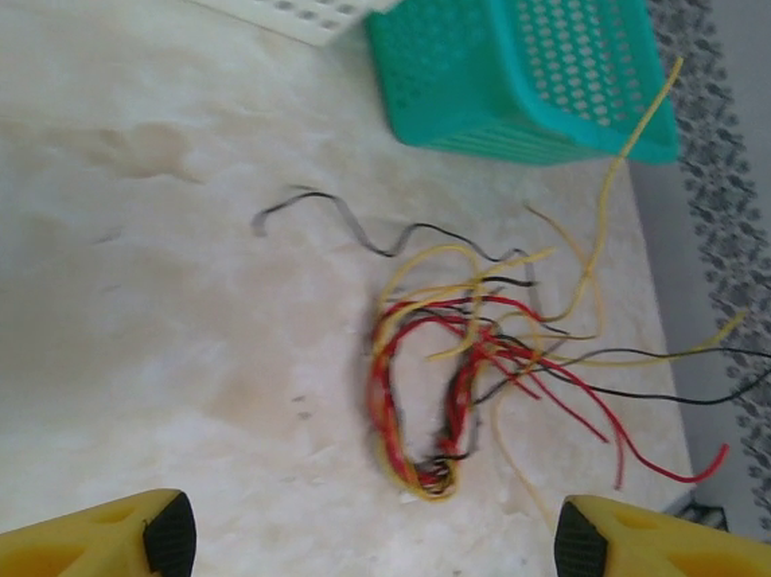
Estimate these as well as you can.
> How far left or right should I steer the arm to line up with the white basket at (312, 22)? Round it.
3 centimeters to the left
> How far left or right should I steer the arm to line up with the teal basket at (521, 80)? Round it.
7 centimeters to the right
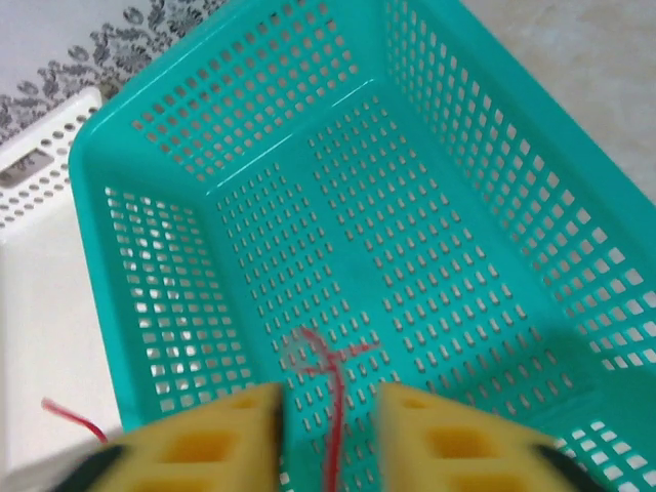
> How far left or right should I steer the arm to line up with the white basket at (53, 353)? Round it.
26 centimeters to the left
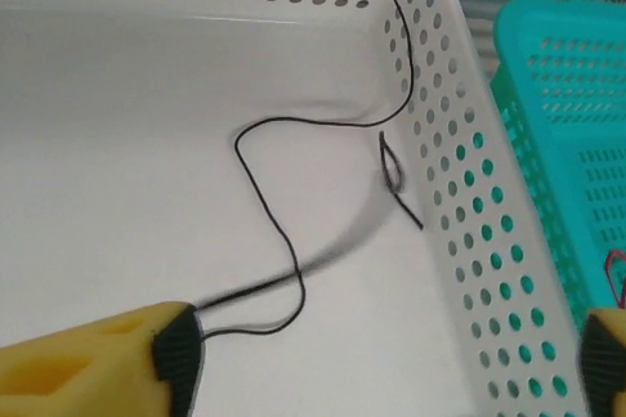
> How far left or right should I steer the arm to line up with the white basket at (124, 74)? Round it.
14 centimeters to the left
